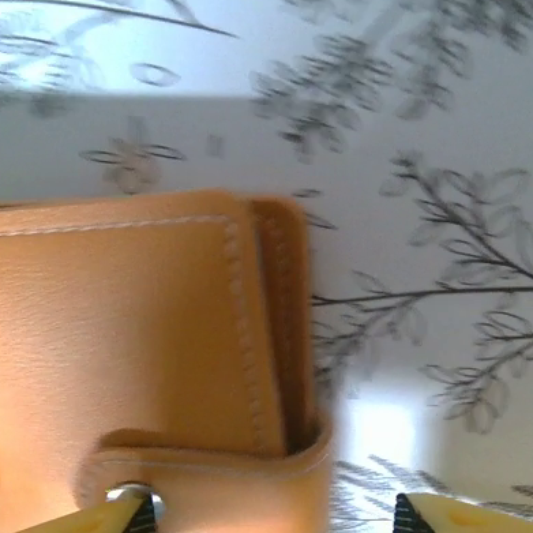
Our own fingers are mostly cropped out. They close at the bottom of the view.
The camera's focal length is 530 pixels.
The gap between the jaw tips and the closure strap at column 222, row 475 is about 0.5 in.
